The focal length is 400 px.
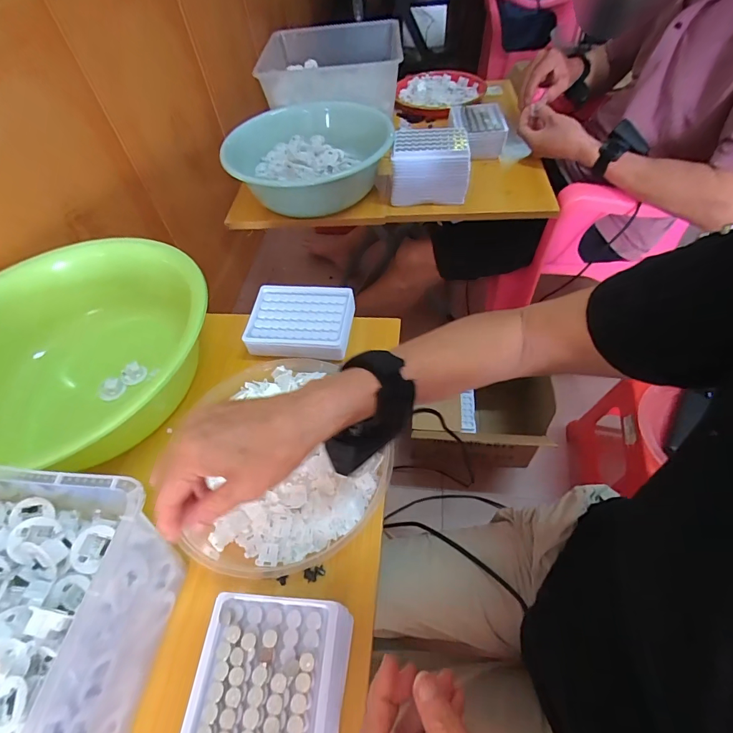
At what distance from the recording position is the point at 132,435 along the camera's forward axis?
46.1 centimetres

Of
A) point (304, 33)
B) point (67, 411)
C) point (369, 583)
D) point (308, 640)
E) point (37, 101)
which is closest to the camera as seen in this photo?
point (308, 640)

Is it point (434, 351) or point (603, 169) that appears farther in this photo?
point (603, 169)

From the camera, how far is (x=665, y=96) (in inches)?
28.05

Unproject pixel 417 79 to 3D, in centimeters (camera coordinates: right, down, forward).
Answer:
(12.1, -67.5, 95.2)

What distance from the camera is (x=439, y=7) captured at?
185.1 cm

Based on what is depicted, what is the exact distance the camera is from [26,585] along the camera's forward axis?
29.5 cm

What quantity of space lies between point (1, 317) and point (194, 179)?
91.5 centimetres

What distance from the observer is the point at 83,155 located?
71.7cm

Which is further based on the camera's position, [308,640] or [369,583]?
[369,583]

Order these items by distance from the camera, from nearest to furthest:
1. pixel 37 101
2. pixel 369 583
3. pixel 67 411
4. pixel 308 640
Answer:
pixel 308 640 → pixel 369 583 → pixel 67 411 → pixel 37 101

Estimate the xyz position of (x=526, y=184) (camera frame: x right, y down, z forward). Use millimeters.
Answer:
(289, -328, 729)

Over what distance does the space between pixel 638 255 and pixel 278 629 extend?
92.3 centimetres

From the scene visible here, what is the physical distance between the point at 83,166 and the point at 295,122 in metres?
0.39

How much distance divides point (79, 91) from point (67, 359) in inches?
19.45

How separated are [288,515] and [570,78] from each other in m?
0.94

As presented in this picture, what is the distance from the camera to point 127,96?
95.5cm

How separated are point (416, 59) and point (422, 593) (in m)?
2.41

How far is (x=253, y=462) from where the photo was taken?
244 millimetres

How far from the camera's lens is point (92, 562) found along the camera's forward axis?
0.30m

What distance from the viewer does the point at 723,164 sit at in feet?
1.96

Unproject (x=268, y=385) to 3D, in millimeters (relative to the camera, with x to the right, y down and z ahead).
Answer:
(-115, 22, 475)
